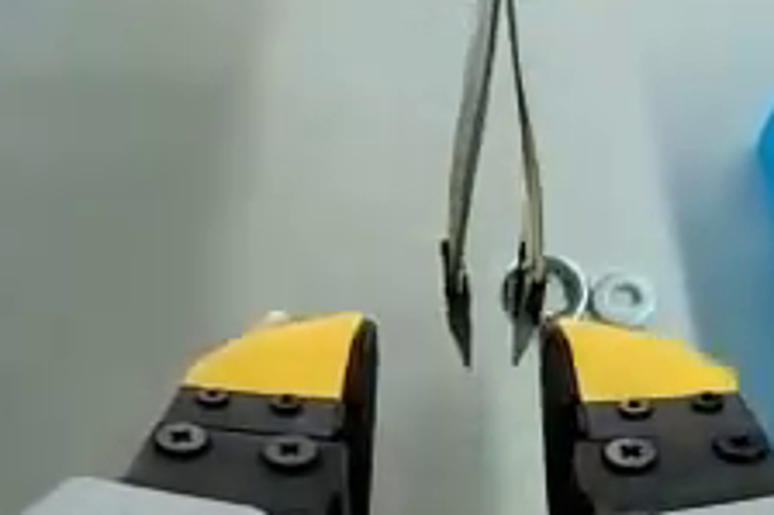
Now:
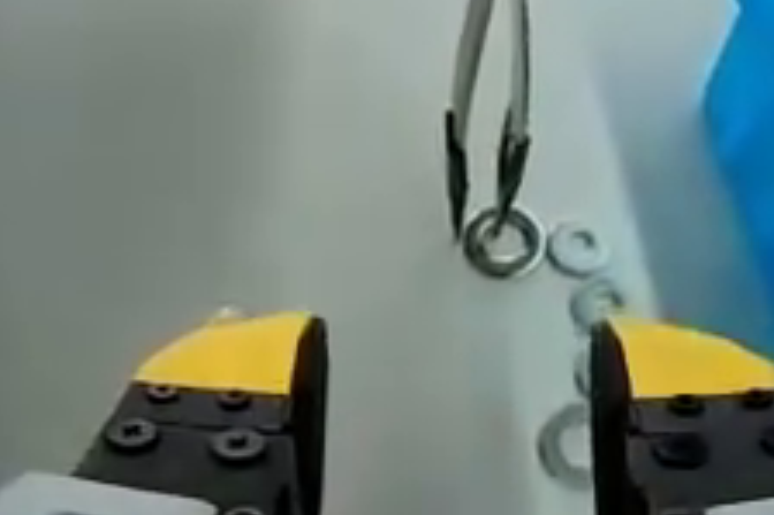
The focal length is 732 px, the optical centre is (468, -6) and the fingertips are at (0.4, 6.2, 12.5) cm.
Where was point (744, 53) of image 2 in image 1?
out of view
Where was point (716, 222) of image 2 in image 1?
[770, 278]
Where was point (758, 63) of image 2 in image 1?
out of view
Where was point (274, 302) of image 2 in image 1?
[323, 306]
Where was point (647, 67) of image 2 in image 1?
[705, 116]
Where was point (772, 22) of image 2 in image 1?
out of view
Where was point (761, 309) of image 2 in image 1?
out of view
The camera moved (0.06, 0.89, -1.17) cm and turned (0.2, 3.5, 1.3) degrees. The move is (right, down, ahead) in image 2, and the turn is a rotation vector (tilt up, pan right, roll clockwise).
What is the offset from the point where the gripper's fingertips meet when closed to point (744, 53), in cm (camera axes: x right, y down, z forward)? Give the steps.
Match in image 1: out of view, so can't triangulate
Depth ≈ 17.3 cm
Right of the camera ≈ 6.9 cm
Down from the camera ≈ 1.5 cm
Offset = (right, down, depth) - fingertips = (6.9, 1.5, 17.3) - (0.4, 6.2, 12.5) = (6.5, -4.7, 4.8) cm
Between the fingers? no
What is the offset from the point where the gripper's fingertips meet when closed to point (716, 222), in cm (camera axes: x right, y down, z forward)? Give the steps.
Match in image 1: (770, 278)
Lens distortion: too large to triangulate
Depth ≈ 17.5 cm
Right of the camera ≈ 6.4 cm
Down from the camera ≈ 5.9 cm
Offset = (right, down, depth) - fingertips = (6.4, 5.9, 17.5) - (0.4, 6.2, 12.5) = (6.0, -0.3, 5.0) cm
Between the fingers? no
